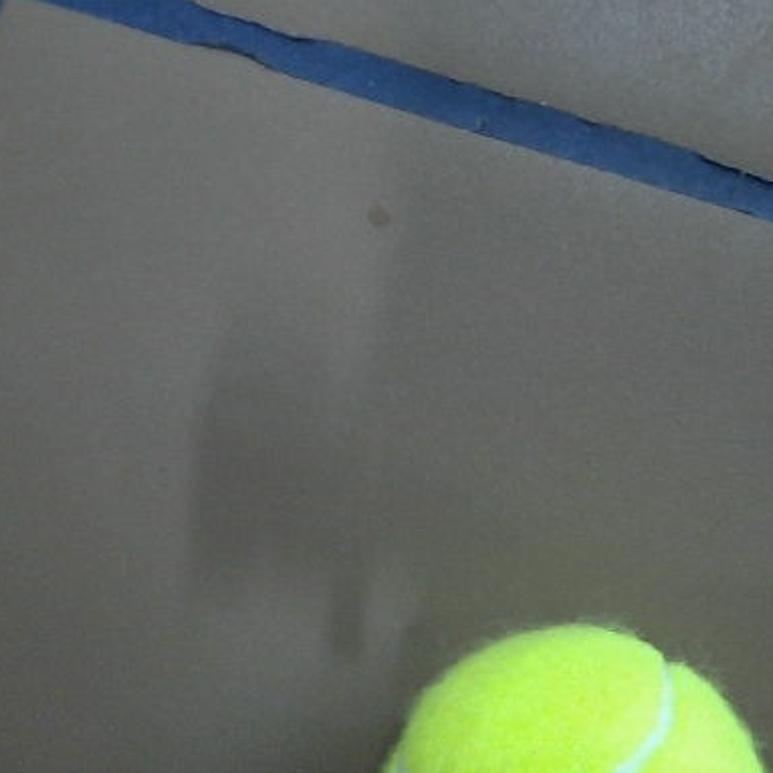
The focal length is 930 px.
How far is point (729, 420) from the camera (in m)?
0.201
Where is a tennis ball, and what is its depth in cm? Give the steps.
Pixel: (568, 713)
Opposite edges: (412, 713), (735, 713)
Apparent size = 735 − 412 = 323 px
Physical size ≈ 5.6 cm
Depth = focal length × physical size / apparent size = 930 × 5.6 / 323 = 16.1 cm
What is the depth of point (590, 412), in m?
0.201
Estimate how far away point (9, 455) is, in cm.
20.1
